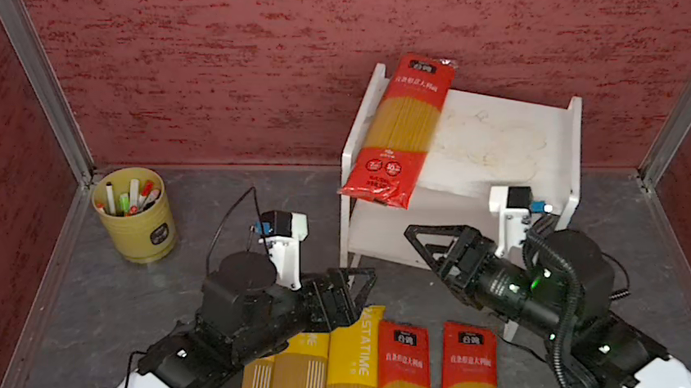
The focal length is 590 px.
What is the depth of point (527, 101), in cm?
86.0
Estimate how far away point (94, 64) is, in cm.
107.6
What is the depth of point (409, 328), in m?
0.98
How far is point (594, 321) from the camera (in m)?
0.58
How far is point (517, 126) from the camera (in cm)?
83.4
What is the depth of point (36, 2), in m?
0.98
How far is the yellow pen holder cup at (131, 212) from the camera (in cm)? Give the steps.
Real size: about 16.0 cm
Endpoints: (128, 166), (134, 259)
Size in pixels = sqrt((134 - 128)^2 + (259 - 166)^2) = 93 px
Depth = focal length * real size / size in pixels = 590 * 16.0 / 93 = 101.5 cm
